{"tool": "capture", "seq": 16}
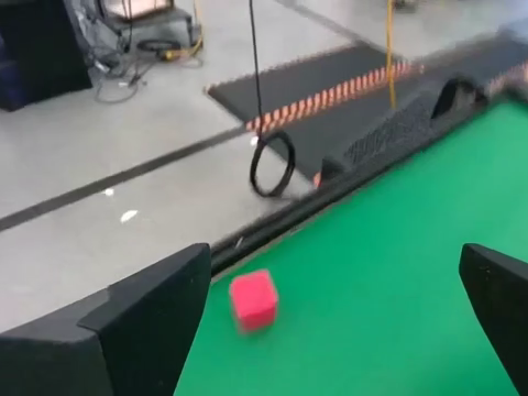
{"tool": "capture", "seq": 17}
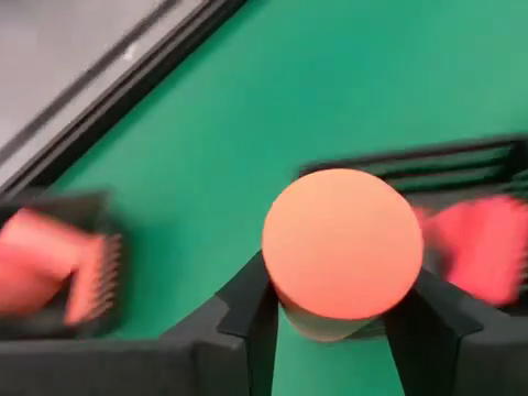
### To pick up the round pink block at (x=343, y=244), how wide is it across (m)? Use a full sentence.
The round pink block at (x=343, y=244) has a width of 0.032 m.

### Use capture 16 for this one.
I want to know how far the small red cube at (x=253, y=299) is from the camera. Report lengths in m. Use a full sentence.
The estimated depth of the small red cube at (x=253, y=299) from the camera is 0.279 m.

